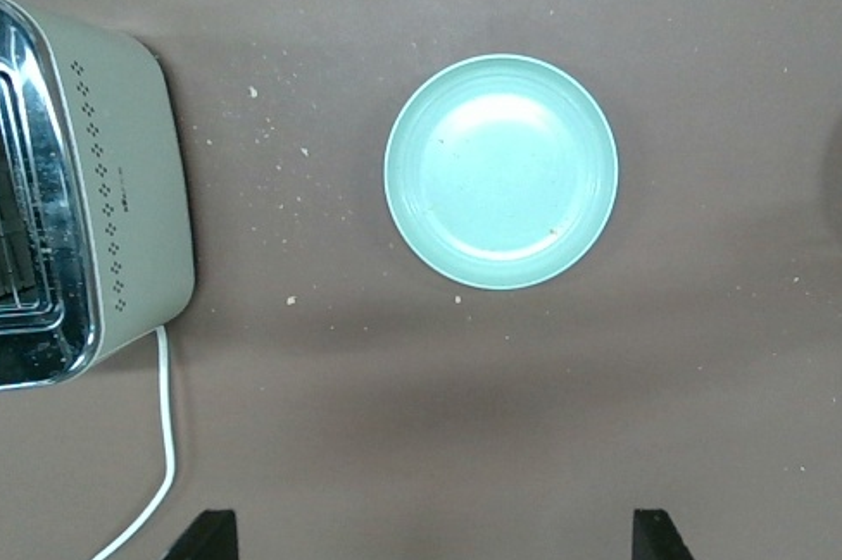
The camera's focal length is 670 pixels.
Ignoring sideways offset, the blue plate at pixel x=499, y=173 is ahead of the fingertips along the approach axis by 432 millimetres.
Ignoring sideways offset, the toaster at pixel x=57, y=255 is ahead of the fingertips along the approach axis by 255 millimetres.
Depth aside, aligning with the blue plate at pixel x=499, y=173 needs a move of 26 millimetres to the right and 110 millimetres up.
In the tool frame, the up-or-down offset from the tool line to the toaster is 49 millimetres up.
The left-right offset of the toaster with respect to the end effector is 254 millimetres to the left.
